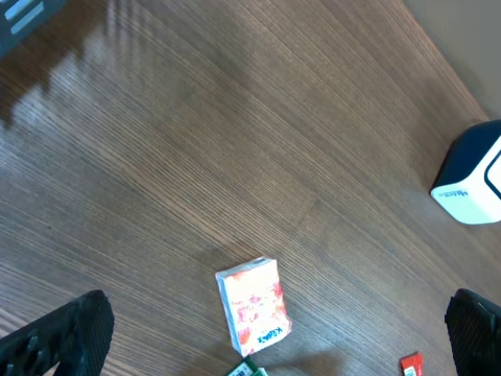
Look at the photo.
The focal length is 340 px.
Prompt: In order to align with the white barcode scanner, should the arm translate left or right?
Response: right

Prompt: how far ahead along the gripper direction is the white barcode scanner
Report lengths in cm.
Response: approx. 29.8 cm

